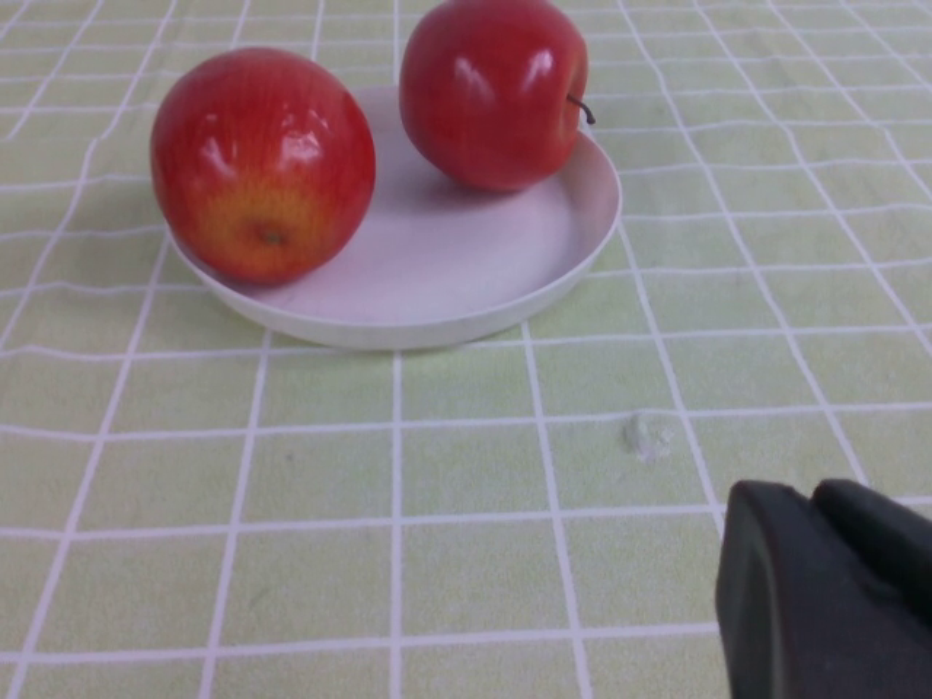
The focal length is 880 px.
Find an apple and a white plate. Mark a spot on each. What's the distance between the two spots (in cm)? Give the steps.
Apple: at (264, 149), depth ≈ 29.7 cm
White plate: at (444, 265), depth ≈ 36.1 cm
Offset in the image plane ≈ 6.8 cm
Depth offset = 36.1 - 29.7 = 6.4 cm
Straight-line distance = √(offset in the image plane² + depth offset²) = √(6.8² + 6.4²) = 9.3 cm
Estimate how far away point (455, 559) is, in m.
0.26
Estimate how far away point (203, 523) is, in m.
0.27
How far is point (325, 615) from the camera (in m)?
0.25
